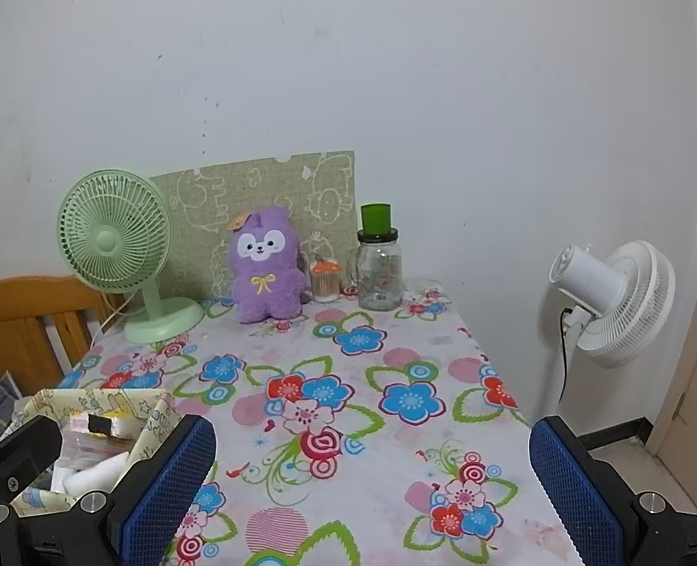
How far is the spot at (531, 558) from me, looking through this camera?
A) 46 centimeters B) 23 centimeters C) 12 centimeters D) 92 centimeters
B
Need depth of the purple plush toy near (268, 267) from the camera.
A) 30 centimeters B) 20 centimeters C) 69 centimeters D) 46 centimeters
C
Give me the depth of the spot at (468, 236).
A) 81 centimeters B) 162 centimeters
A
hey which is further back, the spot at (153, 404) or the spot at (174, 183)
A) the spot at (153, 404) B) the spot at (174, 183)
B
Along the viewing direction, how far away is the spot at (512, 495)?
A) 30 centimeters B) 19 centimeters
A
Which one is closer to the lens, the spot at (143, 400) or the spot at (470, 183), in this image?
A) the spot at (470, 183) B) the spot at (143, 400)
B
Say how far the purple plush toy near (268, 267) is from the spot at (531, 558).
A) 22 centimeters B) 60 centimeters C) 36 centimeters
B
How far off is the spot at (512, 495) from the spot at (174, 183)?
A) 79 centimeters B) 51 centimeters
A
